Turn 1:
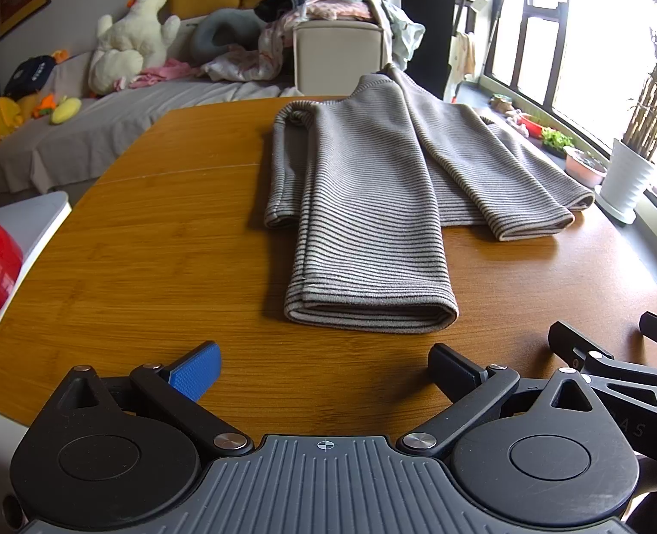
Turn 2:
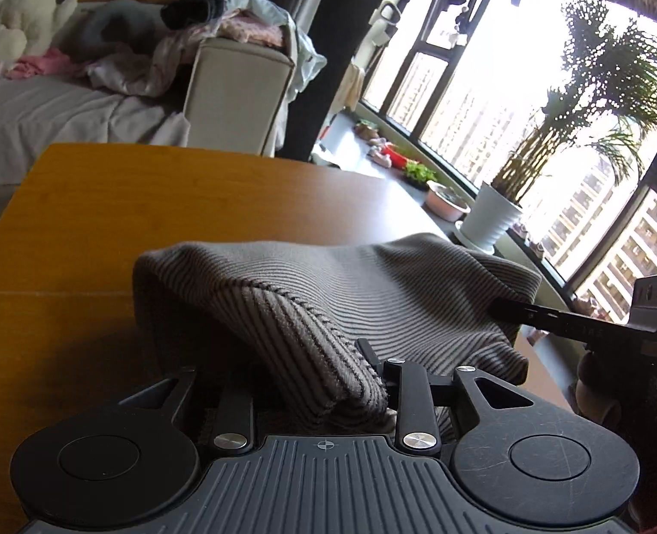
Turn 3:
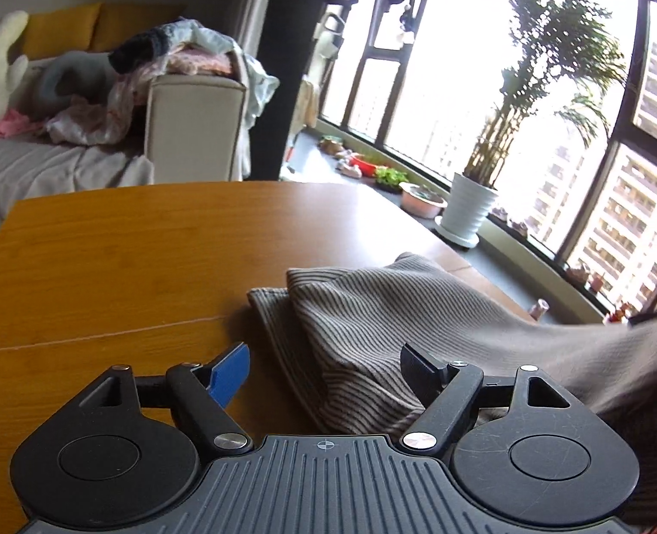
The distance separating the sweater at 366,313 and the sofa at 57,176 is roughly 30.9 inches.
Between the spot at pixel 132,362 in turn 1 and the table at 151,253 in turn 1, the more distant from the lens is the table at 151,253 in turn 1.
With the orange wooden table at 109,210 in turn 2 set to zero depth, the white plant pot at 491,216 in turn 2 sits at 57.6 inches.
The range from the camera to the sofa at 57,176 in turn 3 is 21.2 inches.
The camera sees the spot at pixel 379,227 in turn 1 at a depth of 8.3 inches.
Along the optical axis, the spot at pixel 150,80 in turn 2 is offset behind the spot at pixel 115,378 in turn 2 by 18.2 inches.
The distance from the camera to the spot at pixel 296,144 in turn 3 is 123.8 inches.
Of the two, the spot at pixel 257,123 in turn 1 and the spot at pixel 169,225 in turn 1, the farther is the spot at pixel 257,123 in turn 1.
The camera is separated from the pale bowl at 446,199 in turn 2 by 81.9 inches.
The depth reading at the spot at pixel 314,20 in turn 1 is 27.2 inches.
